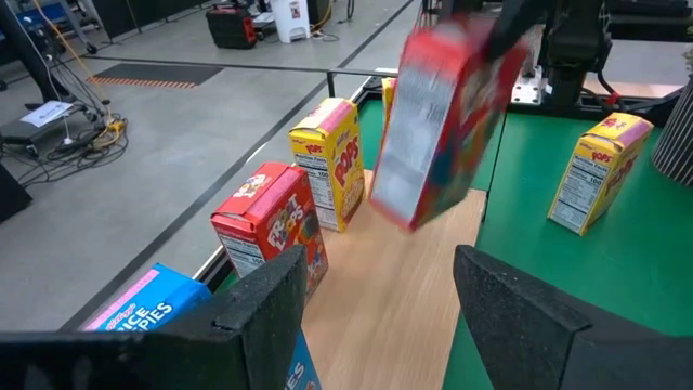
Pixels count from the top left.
Is the blue cereal box seen at column 165, row 293 within 0.05 m of the gripper's line of approach?
No

gap between jaw tips and the yellow carton seen at column 610, row 145, in metres? Just the number.
0.347

Give the along-axis distance from the fingertip plane to the blue cereal box seen at column 165, row 293. (Unit: metres) Just the number.
0.070

